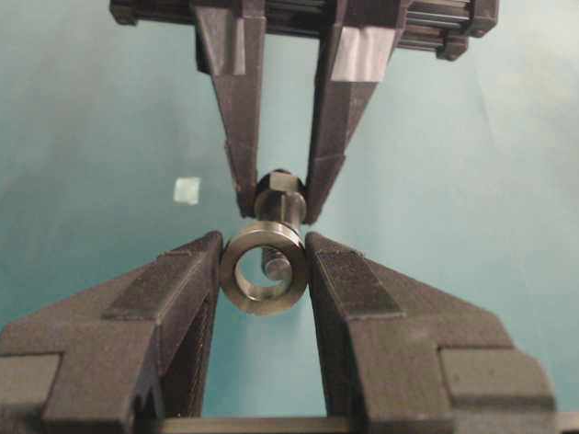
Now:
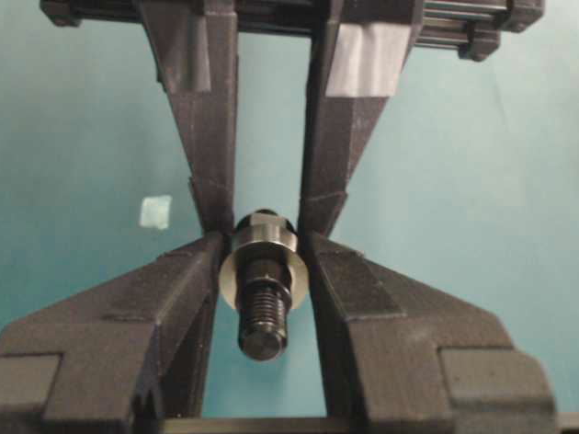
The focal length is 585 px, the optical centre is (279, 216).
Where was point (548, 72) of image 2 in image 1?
[525, 77]
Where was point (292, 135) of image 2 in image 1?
[301, 128]
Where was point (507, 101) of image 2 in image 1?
[488, 101]
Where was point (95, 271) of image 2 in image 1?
[137, 237]
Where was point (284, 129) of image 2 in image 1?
[294, 123]
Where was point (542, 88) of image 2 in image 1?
[520, 91]
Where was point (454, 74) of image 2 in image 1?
[441, 79]
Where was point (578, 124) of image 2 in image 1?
[551, 121]
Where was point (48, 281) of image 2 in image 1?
[99, 244]
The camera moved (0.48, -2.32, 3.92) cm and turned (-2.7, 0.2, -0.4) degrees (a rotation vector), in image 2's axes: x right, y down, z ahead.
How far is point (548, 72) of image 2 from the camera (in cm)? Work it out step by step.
Same point in image 1: (525, 77)
Lens distortion: small
Corrected for the turn = (525, 77) rotated by (2.7, -0.2, 0.4) degrees = (527, 49)
Shift in y = 49 − 72 = -23 px
Pixels from centre = 49 − 216 = -167 px
Depth = (focal length × move down − pixels from centre × move ahead) / shift = (585 × (-2.32) − (-167) × 3.92) / (-23) = (-1357.2 − (-654.64)) / (-23) = -702.56 / (-23) = 30.5 cm
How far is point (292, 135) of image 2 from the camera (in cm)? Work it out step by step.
Same point in image 1: (301, 128)
Lens distortion: small
Corrected for the turn = (301, 128) rotated by (2.7, -0.2, 0.4) degrees = (300, 100)
Shift in y = 100 − 135 = -35 px
Pixels from centre = 100 − 216 = -116 px
Depth = (focal length × move down − pixels from centre × move ahead) / shift = (585 × (-2.32) − (-116) × 3.92) / (-35) = (-1357.2 − (-454.72)) / (-35) = -902.48 / (-35) = 25.8 cm
